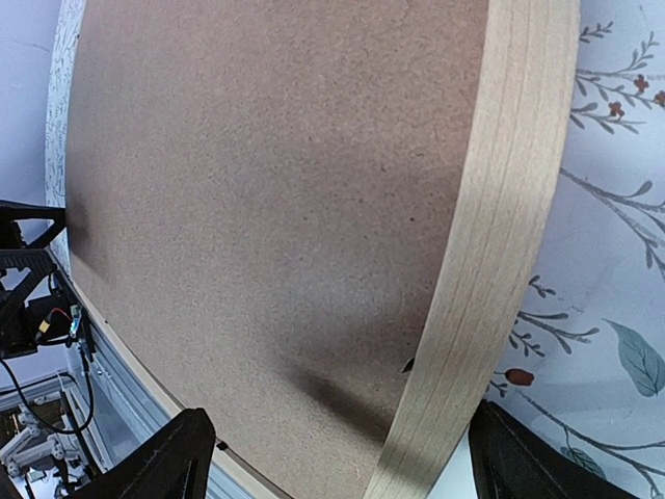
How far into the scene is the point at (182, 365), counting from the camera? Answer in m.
0.162

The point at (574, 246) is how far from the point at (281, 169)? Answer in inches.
3.2

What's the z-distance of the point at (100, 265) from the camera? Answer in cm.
21.5

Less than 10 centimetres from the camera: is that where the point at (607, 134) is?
Yes.

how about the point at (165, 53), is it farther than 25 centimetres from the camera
No.

